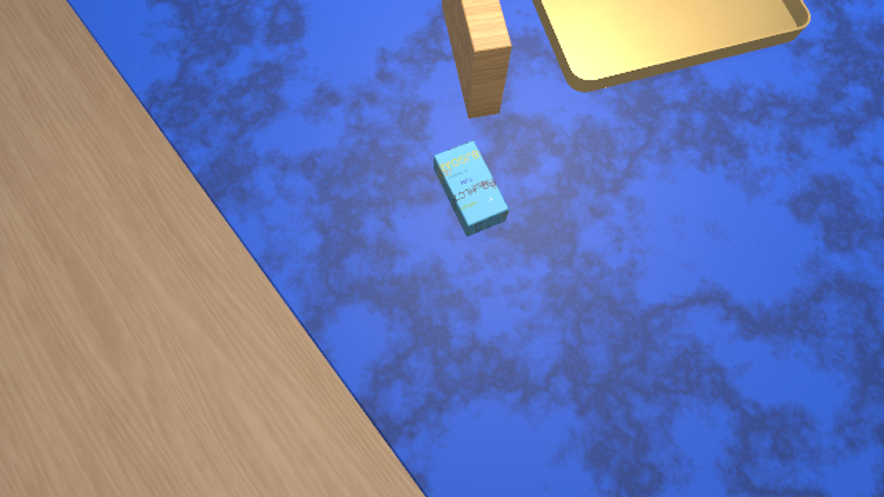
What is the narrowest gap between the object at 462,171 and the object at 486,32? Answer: Roughly 3 centimetres.
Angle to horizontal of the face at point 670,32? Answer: Roughly 0°.
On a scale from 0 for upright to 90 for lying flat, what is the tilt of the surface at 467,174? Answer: Roughly 90°.
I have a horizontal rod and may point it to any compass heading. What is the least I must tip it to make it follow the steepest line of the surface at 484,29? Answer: Roughly 0°.
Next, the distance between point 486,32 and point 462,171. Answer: Roughly 10 centimetres.
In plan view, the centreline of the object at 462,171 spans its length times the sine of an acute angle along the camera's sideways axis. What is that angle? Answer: Roughly 24°.
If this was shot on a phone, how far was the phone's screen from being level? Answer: Roughly 19°.
